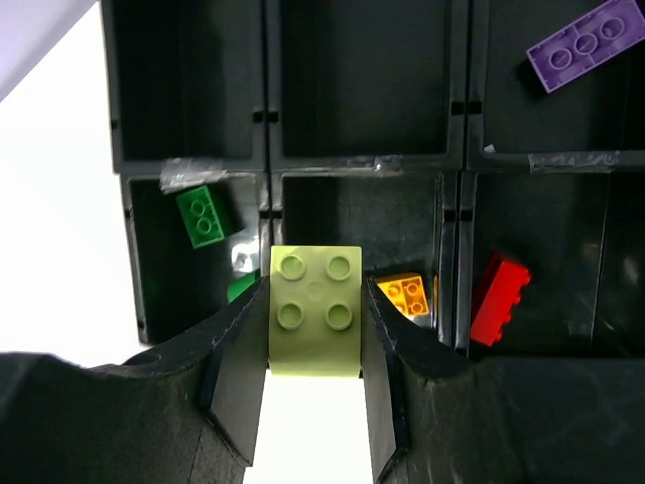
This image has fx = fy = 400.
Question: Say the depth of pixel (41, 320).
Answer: I'd estimate 0.431 meters.

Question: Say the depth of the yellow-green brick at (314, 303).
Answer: I'd estimate 0.133 meters.

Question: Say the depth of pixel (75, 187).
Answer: I'd estimate 0.383 meters.

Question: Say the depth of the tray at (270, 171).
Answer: I'd estimate 0.254 meters.

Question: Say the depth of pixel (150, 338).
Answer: I'd estimate 0.314 meters.

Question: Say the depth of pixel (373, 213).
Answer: I'd estimate 0.325 meters.

